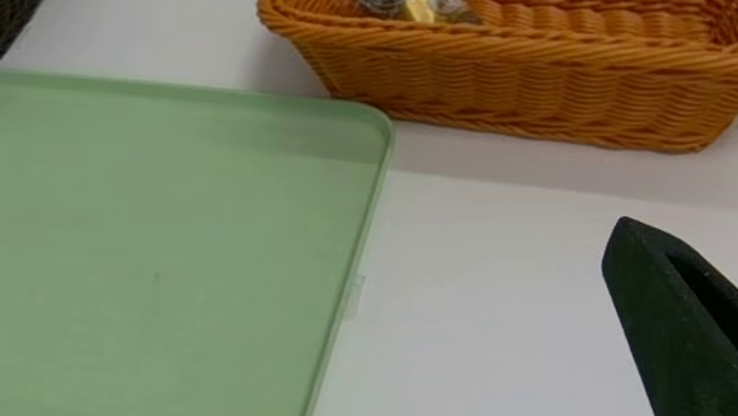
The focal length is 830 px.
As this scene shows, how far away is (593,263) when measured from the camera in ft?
1.480

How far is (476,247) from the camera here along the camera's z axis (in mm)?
460

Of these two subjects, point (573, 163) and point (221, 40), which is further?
point (221, 40)

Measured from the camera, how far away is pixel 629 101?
1.560ft

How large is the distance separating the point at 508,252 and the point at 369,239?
0.074 m

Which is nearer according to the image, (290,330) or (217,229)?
(290,330)

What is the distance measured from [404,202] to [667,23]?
0.225m

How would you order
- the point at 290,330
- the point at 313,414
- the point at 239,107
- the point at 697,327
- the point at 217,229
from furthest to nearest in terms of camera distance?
the point at 239,107
the point at 217,229
the point at 290,330
the point at 313,414
the point at 697,327

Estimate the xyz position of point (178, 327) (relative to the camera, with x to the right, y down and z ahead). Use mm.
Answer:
(-99, 62, 419)

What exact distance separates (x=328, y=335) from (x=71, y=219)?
178mm

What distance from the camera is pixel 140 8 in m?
0.646

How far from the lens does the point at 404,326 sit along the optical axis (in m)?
0.422

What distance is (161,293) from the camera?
1.429 feet

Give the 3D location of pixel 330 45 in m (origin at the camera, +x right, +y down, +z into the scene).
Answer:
(-0.023, -0.088, 0.463)

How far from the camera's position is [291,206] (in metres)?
0.481

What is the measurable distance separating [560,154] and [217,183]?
20.2cm

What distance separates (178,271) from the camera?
0.446 metres

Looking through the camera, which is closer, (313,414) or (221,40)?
(313,414)

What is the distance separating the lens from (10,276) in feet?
1.454

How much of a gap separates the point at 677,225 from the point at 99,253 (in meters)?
0.314

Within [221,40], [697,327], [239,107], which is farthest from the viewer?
[221,40]

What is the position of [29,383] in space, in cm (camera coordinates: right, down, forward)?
(-17.2, 8.9, 39.3)

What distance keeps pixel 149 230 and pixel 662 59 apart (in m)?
0.280
